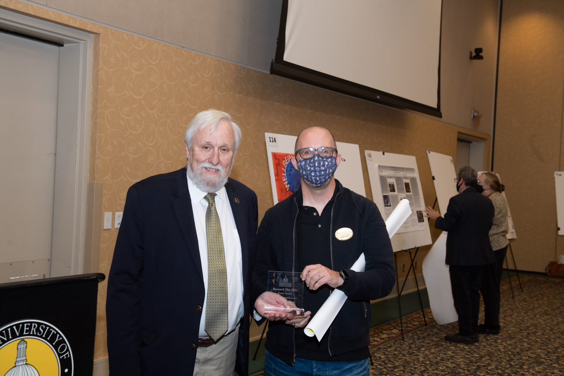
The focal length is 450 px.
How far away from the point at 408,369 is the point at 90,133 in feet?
10.1

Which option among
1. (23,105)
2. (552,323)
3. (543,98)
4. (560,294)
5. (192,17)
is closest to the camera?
(23,105)

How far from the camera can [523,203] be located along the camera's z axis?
350 inches

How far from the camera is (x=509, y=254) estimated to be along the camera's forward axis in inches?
355

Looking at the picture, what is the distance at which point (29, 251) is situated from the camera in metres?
3.04

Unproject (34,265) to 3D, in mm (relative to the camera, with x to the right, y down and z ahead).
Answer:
(-1684, 529, 3070)

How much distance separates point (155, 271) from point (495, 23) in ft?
31.8

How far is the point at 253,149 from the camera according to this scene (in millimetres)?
4176

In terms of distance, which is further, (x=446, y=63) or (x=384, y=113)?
(x=446, y=63)

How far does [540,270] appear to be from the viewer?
8.64 m

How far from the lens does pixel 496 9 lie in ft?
30.2

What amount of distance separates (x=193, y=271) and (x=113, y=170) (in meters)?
1.77

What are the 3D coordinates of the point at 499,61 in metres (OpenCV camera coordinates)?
(4.49, -2.62, 9.30)

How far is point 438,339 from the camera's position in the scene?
4598 millimetres

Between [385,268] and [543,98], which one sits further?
[543,98]

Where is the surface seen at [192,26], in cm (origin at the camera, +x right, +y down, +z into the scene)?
(-73, -131, 364)

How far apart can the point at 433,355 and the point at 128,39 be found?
12.1ft

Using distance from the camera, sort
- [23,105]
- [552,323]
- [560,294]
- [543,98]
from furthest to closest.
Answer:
[543,98] > [560,294] > [552,323] > [23,105]

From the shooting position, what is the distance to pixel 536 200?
8.76m

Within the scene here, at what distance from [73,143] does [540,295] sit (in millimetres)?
6855

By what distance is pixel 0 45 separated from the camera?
2846 millimetres

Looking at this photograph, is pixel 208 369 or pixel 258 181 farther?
pixel 258 181

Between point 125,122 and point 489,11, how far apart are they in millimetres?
8303
